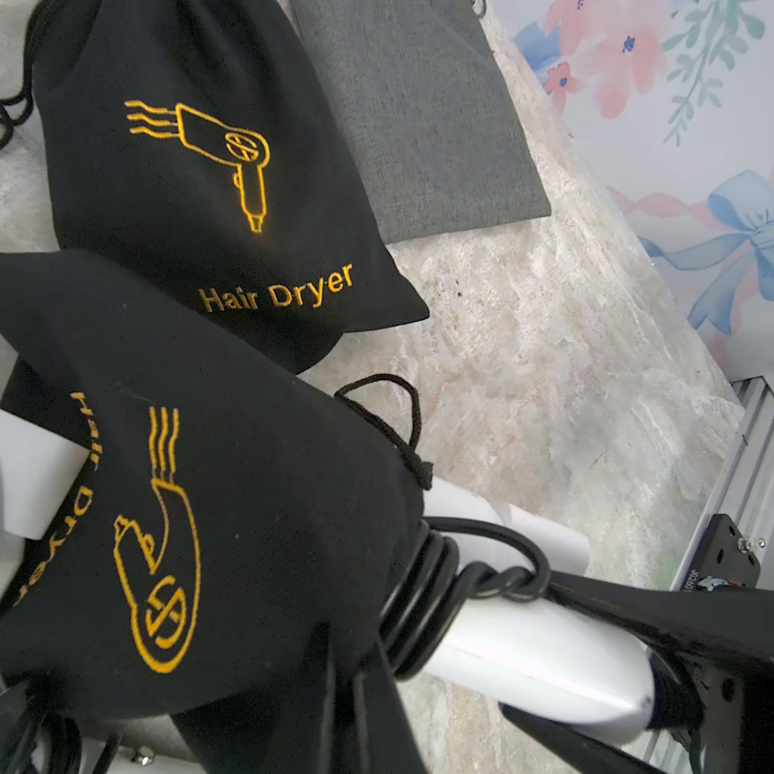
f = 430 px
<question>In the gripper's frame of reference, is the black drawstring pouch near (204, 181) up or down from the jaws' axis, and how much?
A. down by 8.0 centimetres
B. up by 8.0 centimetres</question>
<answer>B.</answer>
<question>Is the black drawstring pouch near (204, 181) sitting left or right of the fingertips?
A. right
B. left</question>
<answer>B.</answer>
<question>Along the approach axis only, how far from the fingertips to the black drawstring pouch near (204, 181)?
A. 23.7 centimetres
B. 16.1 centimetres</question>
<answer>B.</answer>
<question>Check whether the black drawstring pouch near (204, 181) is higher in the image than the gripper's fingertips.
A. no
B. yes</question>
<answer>B.</answer>
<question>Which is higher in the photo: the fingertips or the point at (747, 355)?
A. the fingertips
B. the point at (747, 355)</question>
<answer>B.</answer>
